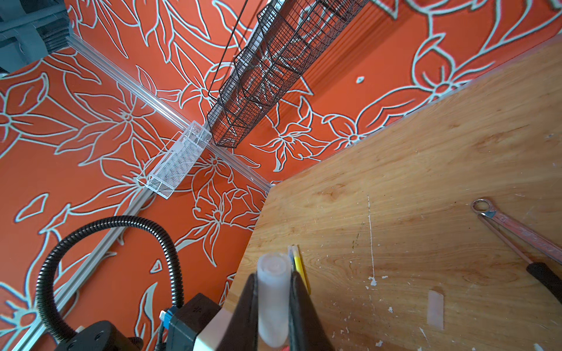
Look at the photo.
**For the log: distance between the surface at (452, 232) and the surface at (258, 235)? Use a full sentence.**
Taking depth into account, the surface at (452, 232) and the surface at (258, 235) are 613 mm apart.

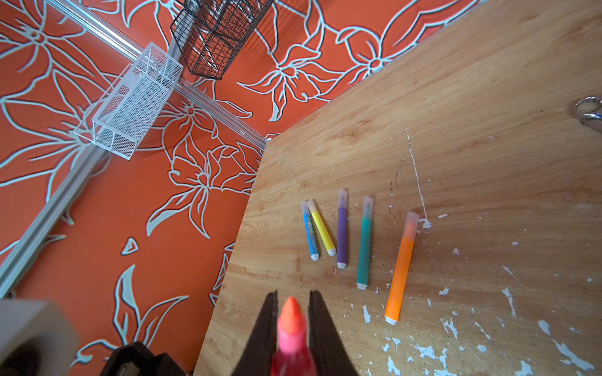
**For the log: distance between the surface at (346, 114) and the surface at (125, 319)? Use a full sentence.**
Taking depth into account, the surface at (346, 114) and the surface at (125, 319) are 717 mm apart.

